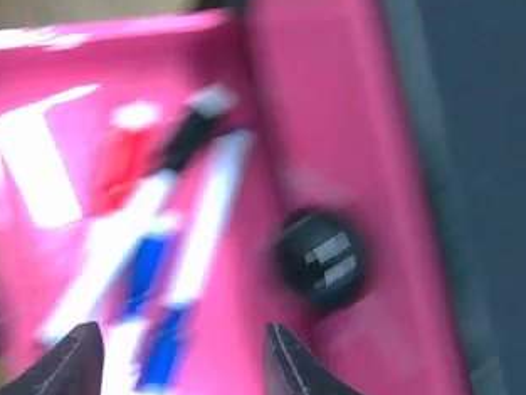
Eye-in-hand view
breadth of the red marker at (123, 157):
1.8 cm
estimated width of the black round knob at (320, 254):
2.9 cm
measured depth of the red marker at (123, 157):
23.3 cm
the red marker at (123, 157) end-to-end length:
4.1 cm
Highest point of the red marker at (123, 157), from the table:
7.9 cm
